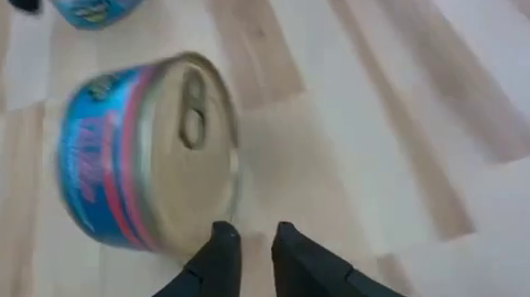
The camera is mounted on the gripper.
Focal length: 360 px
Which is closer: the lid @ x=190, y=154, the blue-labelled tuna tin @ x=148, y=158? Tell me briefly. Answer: The blue-labelled tuna tin.
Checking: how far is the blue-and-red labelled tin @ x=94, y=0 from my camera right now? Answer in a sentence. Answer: It's 263 mm away.
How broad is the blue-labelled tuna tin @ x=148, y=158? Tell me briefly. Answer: 79 mm, roughly.
